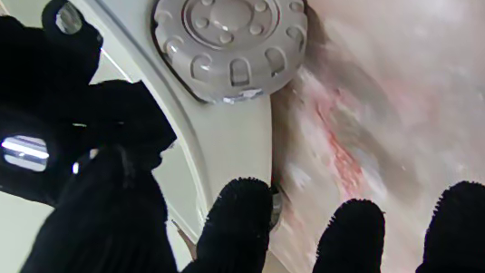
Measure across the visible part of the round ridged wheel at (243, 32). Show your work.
Real size ~ 5.5 cm
Edge pixels: (155, 37), (306, 30)
Size in pixels = sqrt((306 - 155)**2 + (37 - 30)**2) = 151 px
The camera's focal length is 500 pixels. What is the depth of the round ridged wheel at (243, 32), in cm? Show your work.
Distance from the camera = focal length * real size / size in pixels = 500 * 5.5 / 151 = 18.2 cm
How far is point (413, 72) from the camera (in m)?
0.17
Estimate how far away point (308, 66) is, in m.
0.22
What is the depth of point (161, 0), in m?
0.18
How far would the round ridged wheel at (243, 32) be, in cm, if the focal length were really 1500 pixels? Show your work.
Distance from the camera = focal length * real size / size in pixels = 1500 * 5.5 / 151 = 54.6 cm
